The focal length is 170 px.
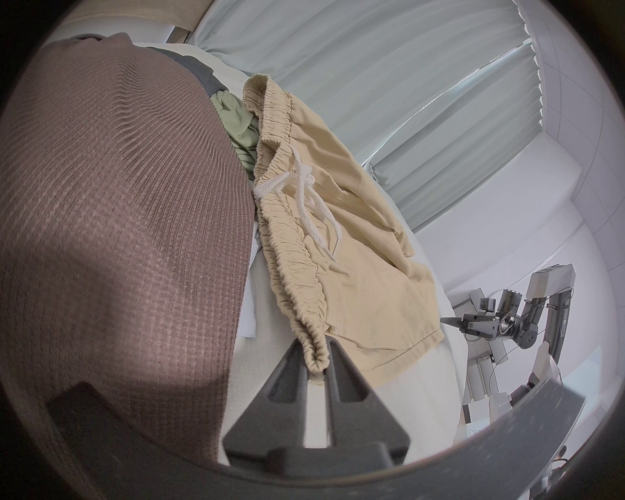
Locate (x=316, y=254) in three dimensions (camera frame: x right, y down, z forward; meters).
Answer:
(0.003, 0.003, 0.122)

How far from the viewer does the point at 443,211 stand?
1812 millimetres

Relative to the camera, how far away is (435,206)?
5.627 ft

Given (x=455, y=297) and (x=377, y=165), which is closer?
(x=377, y=165)

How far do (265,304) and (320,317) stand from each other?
3.4 cm

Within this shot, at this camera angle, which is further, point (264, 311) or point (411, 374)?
point (411, 374)

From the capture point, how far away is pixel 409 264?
0.870 ft

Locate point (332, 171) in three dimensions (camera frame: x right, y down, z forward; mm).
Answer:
(22, -86, 173)

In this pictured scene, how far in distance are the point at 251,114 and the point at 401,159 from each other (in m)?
1.481

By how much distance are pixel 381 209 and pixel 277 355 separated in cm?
19.7

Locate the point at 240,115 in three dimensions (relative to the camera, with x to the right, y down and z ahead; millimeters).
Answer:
(-74, -138, 137)

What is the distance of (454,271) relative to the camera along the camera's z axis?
1677 mm

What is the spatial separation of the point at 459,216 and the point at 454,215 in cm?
6.9

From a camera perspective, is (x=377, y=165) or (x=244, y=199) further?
(x=377, y=165)

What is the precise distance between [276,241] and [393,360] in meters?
0.150

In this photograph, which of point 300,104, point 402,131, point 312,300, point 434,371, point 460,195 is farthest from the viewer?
point 460,195

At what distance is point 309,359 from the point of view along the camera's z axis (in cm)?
6.6

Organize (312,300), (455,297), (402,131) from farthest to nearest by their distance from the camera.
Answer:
(455,297), (402,131), (312,300)

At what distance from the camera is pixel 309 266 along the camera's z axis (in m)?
0.107

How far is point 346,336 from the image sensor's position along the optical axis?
4.24 inches

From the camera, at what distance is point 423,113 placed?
88.3 centimetres

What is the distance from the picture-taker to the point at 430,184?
146.4cm

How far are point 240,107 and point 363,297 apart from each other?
23.9 centimetres
